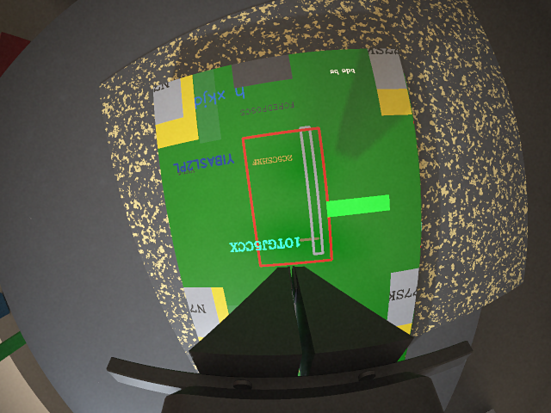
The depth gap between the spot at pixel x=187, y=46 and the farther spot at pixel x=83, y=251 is 37 mm.
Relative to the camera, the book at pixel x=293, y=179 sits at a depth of 129 mm.
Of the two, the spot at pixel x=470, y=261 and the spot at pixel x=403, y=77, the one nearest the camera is the spot at pixel x=403, y=77.
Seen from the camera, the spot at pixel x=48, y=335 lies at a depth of 212 mm.
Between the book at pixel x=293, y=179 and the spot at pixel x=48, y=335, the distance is 400 mm.
